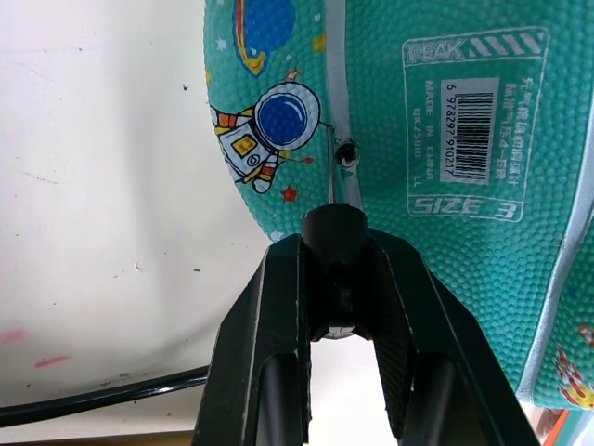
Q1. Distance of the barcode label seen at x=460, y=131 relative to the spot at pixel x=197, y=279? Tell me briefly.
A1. About 11.9 centimetres, straight-line.

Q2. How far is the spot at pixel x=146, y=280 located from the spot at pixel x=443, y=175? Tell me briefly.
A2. About 12.1 centimetres, straight-line.

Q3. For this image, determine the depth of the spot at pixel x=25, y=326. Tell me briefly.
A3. Looks like 13.7 centimetres.

